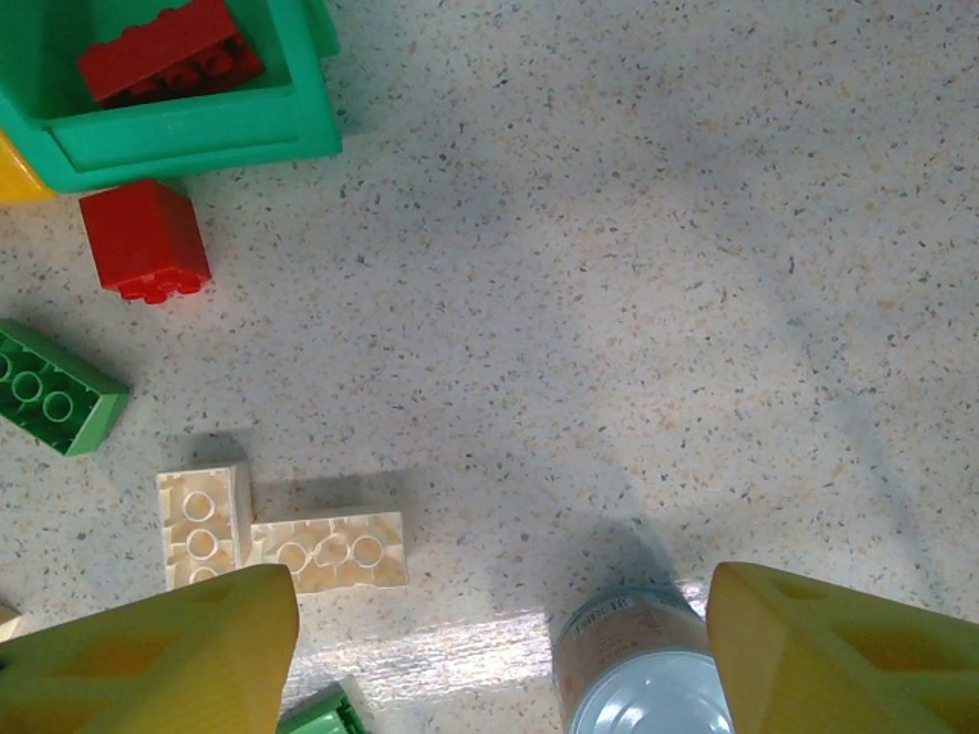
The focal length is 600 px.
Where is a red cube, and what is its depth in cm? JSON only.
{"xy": [146, 240], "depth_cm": 24.1}
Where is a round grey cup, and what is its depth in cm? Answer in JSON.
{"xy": [643, 688], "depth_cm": 20.6}
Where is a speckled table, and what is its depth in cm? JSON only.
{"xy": [643, 276], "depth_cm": 26.6}
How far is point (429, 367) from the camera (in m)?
0.269
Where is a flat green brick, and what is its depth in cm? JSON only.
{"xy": [58, 390], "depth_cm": 25.4}
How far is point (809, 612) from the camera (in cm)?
7.2
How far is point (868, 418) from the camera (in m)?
0.264
